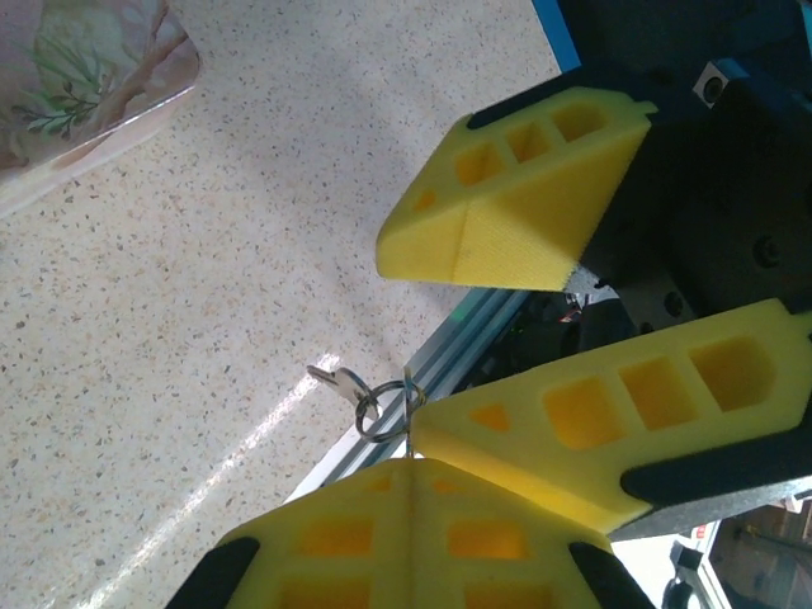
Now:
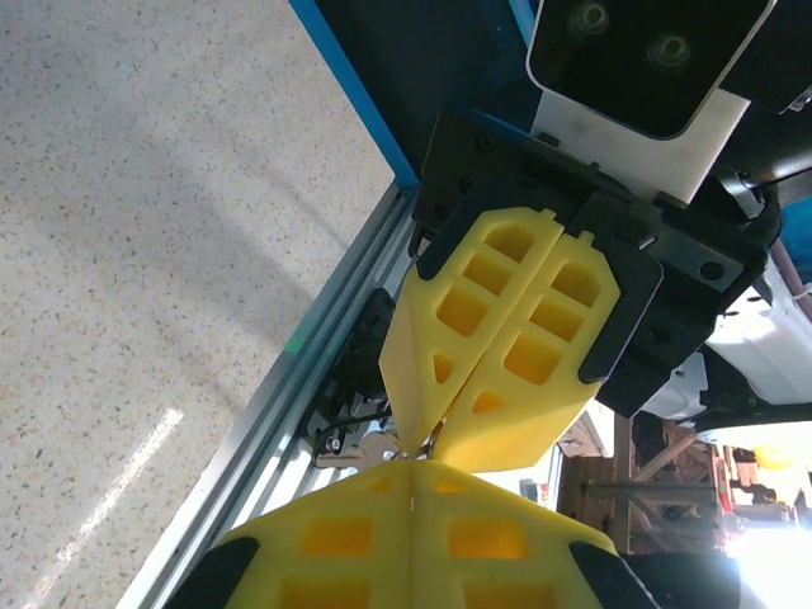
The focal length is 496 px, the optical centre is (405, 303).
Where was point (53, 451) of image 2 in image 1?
[238, 369]
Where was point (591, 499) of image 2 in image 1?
[746, 547]
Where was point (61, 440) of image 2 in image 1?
[245, 362]
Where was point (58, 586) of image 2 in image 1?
[227, 489]
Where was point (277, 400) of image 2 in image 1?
[434, 365]
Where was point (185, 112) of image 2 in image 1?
[393, 63]
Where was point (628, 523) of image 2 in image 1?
[791, 589]
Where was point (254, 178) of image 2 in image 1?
hidden
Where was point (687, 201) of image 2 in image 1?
moved
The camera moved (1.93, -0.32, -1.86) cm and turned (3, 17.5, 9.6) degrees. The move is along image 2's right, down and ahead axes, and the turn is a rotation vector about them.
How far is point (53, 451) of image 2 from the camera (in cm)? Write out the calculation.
In image 1: (238, 369)
Lens distortion: small
With the camera's turn undone = (238, 369) rotated by (-3, -17.5, -9.6) degrees = (60, 455)
Shift in x = 60 - 53 = 7 px, too small to triangulate
Depth: about 29.2 cm
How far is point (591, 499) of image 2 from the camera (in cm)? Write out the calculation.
In image 1: (746, 547)
Lens distortion: small
With the camera's turn undone = (746, 547) rotated by (-3, -17.5, -9.6) degrees = (593, 499)
Shift in x = 593 - 591 = 2 px, too small to triangulate
Depth: about 325.2 cm
